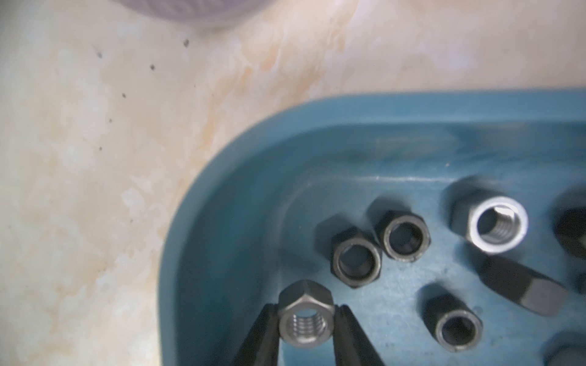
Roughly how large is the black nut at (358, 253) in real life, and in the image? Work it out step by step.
Actual size: about 2.2 cm
Edge pixels: (337, 277), (371, 240)
Size in the image = sqrt((371 - 337)^2 + (277 - 240)^2) = 50 px
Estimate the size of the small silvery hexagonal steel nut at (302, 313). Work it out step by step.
Actual size: about 2.3 cm
Edge pixels: (277, 313), (334, 313)
Size in the image = 334 - 277 = 57 px
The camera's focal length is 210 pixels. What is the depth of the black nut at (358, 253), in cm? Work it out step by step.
Distance = focal length * actual size / size in the image = 210 * 2.2 / 50 = 9.2 cm
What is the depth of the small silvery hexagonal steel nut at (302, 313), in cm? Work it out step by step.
Distance = focal length * actual size / size in the image = 210 * 2.3 / 57 = 8.5 cm
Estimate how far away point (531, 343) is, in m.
0.10
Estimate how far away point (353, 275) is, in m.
0.10
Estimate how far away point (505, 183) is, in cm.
9.3
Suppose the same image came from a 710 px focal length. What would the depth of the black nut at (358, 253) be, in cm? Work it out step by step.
Distance = focal length * actual size / size in the image = 710 * 2.2 / 50 = 31.2 cm
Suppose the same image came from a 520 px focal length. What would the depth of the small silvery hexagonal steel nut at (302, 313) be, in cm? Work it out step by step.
Distance = focal length * actual size / size in the image = 520 * 2.3 / 57 = 21.0 cm
